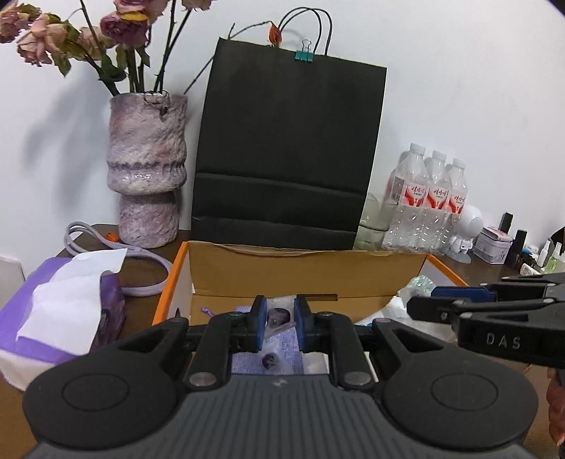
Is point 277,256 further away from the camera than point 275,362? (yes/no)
yes
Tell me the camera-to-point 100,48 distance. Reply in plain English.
It's about 0.236 m away.
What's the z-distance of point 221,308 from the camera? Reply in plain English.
I'd say 0.293 m.
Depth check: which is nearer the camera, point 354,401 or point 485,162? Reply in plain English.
Point 354,401 is nearer the lens.
